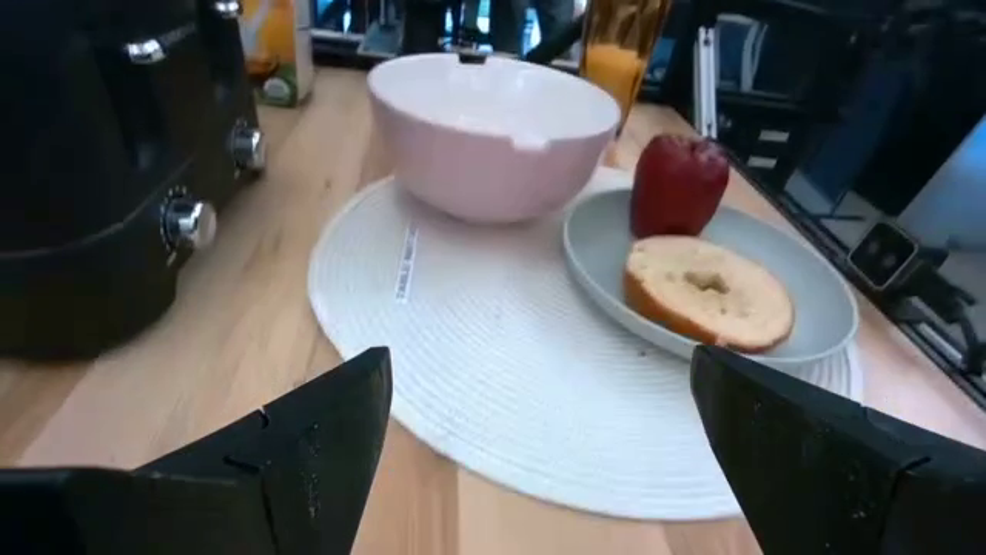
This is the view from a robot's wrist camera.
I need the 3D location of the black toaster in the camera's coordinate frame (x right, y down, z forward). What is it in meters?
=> (-0.174, -0.062, 0.234)
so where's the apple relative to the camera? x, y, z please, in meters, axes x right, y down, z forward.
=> (0.127, -0.081, 0.342)
